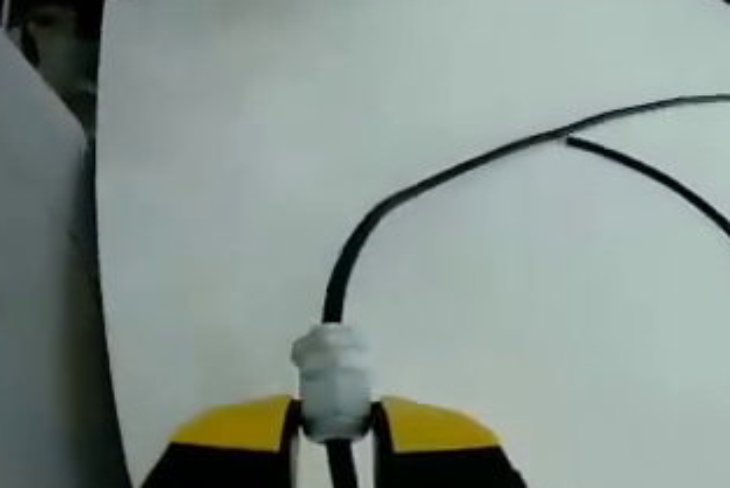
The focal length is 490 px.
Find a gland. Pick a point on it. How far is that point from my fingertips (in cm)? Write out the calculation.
Where the fingertips would meet: at (356, 407), depth ~ 12.5 cm
Gland: at (332, 377), depth ~ 12.0 cm
Forward = object depth - fingertip depth = 12.0 - 12.5 = -0.5 cm
Right of the fingertips ~ -0.7 cm
Down from the fingertips ~ -1.2 cm
Total distance = sqrt(forward**2 + right**2 + down**2) = sqrt((-0.5)**2 + (-0.7)**2 + (-1.2)**2) = 1.5 cm
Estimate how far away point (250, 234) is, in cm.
26.3
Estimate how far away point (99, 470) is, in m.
0.190
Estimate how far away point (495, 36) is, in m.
0.443
